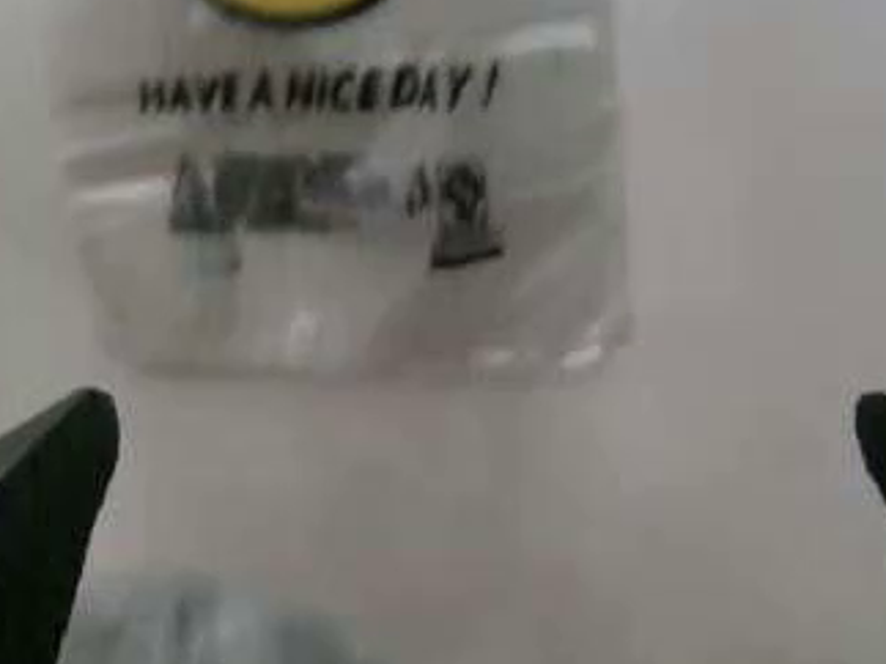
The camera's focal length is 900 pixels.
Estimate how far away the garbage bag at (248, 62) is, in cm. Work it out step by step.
Actual span ≈ 29.9 cm
Edge pixels: (46, 72), (613, 44)
Apparent span = √((613 − 46)² + (72 − 44)²) = 568 px
Distance = focal length × actual span ÷ apparent span = 900 × 29.9 ÷ 568 = 47.4 cm
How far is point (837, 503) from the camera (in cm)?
46.1
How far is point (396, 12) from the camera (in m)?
0.425
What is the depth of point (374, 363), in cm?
49.6
